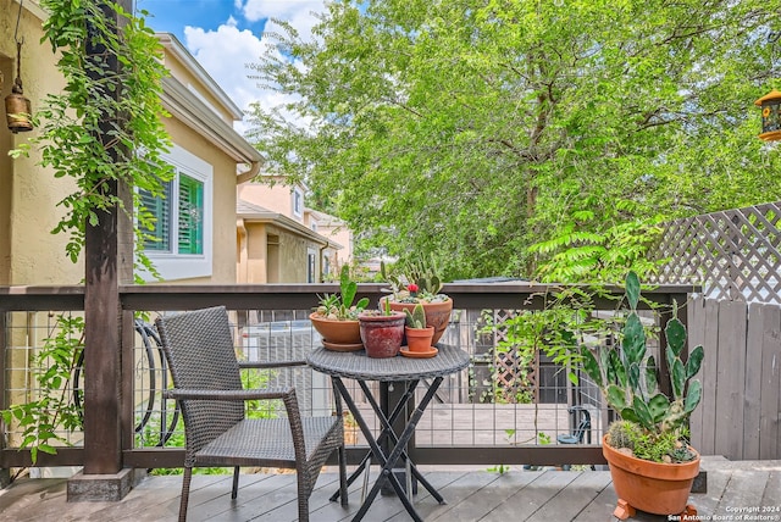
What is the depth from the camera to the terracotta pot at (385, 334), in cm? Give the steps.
Opposite edges: (376, 311), (376, 358)
Actual span across the line of sight ≈ 20.2 cm
Apparent span = 358 - 311 = 47 px
Focal length ≈ 420 px
Depth = focal length · actual span / apparent span = 420 · 20.2 / 47 = 180.5 cm
